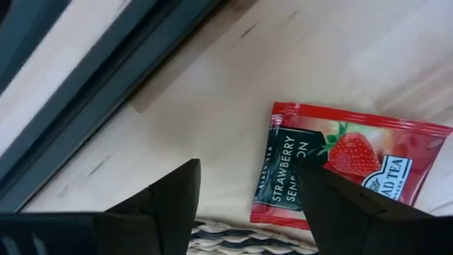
- What lateral offset do the fingertips have to make up to be aligned with the red strawberry sachet, in millimetres? Reply in plain English.
- Measured left/right from the fingertips, the red strawberry sachet sits 58 mm right.
- How far sideways must you move the gripper to be aligned with the strawberry label at pixel [386, 181], in millimetres? Reply in plain English.
- The lateral offset of the strawberry label at pixel [386, 181] from the gripper fingertips is 63 mm right.
